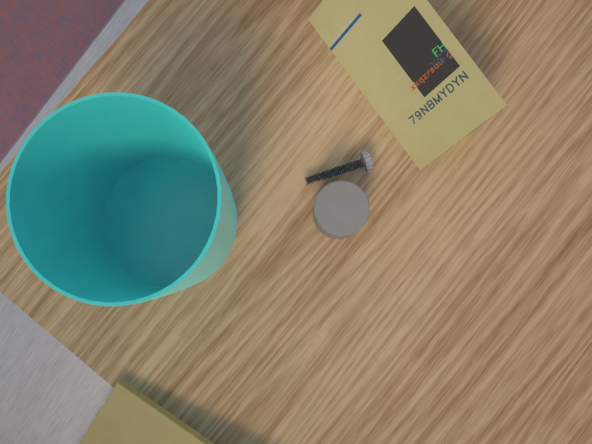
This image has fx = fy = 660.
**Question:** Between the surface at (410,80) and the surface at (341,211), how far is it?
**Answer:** around 3.6 in

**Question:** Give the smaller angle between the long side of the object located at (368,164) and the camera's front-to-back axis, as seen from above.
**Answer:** around 71°

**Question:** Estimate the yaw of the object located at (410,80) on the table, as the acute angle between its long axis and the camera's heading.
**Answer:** around 36°

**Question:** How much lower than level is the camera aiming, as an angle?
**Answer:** around 85°

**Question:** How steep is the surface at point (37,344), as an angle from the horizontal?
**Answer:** around 0°

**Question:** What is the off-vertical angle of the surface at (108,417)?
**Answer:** around 80°

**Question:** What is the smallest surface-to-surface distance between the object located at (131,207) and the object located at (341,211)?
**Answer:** around 1.8 in

